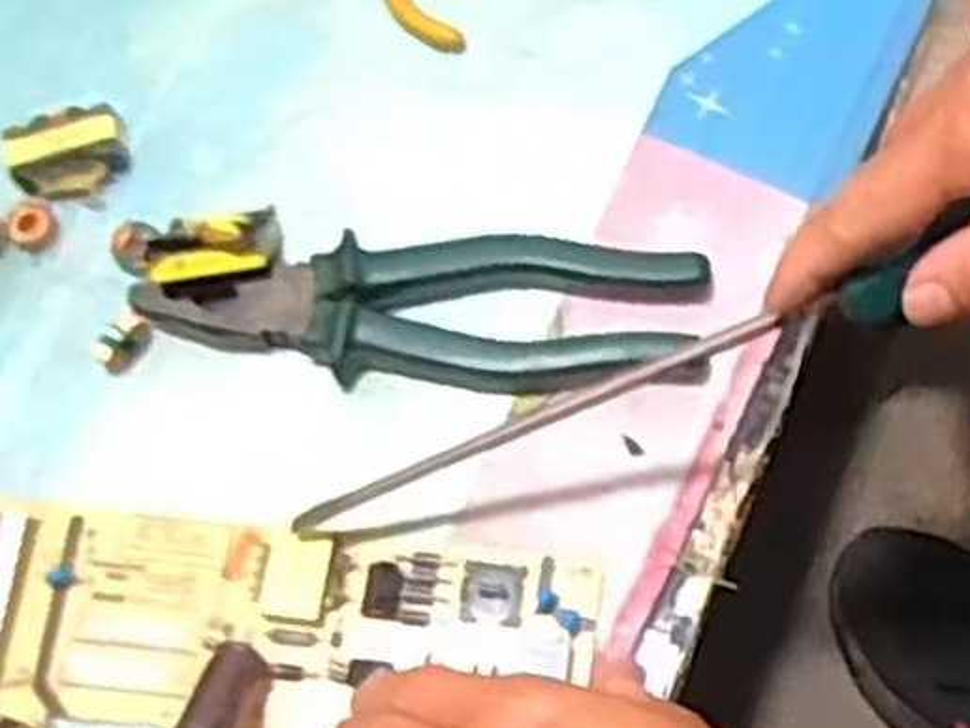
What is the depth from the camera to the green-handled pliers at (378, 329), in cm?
48.5
